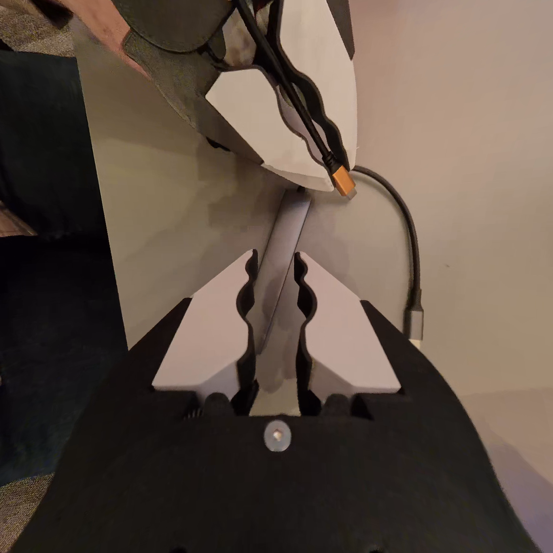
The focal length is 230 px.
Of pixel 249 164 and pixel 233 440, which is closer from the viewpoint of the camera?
pixel 233 440

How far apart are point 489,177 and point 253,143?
0.18 m

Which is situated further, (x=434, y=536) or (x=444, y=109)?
(x=444, y=109)

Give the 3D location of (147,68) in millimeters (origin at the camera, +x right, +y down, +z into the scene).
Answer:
(-54, -87, 98)

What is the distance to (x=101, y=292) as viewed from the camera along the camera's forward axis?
24.4cm

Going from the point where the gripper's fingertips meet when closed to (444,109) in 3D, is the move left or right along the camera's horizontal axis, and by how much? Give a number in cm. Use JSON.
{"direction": "right", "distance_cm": 12.8}

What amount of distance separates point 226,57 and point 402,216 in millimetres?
149

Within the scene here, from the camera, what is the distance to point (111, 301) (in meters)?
0.24

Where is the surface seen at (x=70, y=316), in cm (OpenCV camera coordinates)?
(-20.3, 3.9, 22.9)

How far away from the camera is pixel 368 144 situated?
0.588ft

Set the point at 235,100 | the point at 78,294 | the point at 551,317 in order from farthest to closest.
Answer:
the point at 78,294 → the point at 551,317 → the point at 235,100

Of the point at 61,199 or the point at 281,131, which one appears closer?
the point at 281,131

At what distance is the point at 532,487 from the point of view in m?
0.16

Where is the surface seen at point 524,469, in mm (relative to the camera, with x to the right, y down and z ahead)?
(171, 133, 159)

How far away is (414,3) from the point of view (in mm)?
183

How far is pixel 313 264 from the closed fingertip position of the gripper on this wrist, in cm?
4.1

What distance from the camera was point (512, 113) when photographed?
0.570ft

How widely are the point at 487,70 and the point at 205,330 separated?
0.27 m

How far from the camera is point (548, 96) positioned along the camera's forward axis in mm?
173

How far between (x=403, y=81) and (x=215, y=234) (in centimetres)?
18.9

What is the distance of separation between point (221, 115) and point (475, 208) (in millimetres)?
186

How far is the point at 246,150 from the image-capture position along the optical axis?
125mm

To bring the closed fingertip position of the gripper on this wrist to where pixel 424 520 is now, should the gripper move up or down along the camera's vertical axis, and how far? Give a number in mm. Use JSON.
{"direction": "down", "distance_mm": 56}

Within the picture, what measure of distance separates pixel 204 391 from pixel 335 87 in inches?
5.94

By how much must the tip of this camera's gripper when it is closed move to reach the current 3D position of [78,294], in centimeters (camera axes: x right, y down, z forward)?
(-20.3, 3.4, 8.5)

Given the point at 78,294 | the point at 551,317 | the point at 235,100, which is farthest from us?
the point at 78,294

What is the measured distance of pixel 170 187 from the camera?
0.610 ft
